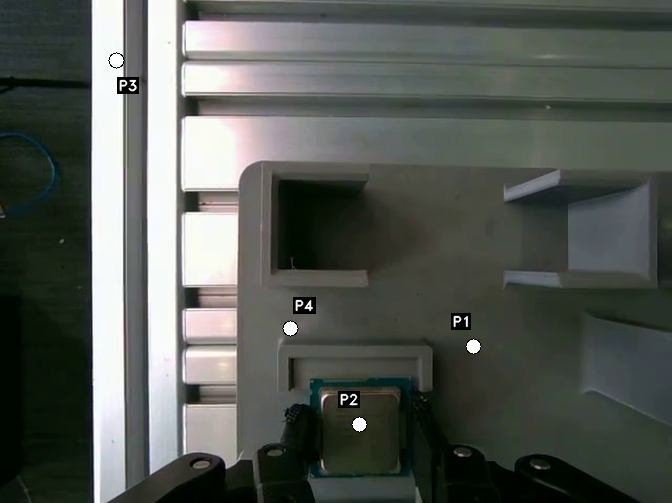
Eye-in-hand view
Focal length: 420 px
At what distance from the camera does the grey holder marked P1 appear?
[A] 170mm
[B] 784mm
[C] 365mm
A
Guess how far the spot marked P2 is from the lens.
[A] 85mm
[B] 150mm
B
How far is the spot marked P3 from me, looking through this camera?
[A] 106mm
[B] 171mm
B
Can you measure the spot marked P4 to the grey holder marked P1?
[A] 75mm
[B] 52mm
A
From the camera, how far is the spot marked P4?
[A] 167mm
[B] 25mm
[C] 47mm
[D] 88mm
A
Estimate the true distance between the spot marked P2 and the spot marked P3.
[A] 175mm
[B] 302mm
A
